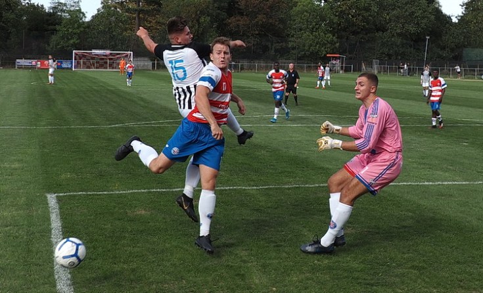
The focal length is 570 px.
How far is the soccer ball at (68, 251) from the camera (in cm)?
521.1
